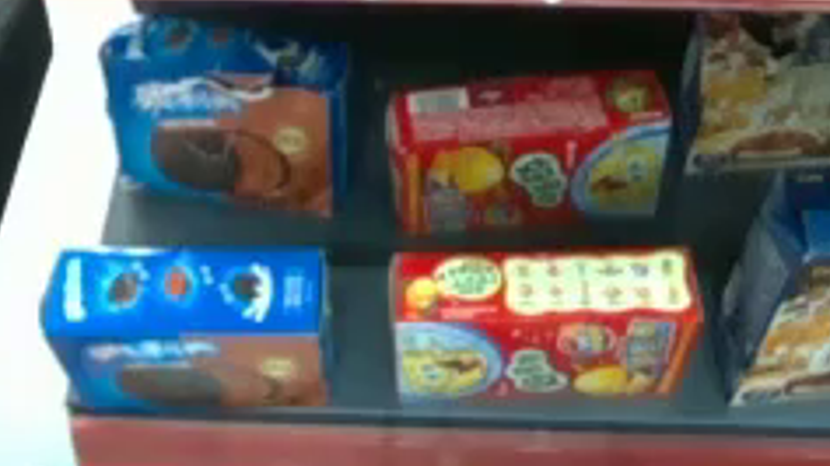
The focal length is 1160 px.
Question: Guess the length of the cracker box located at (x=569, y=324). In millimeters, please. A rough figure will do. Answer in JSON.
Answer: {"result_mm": 145}

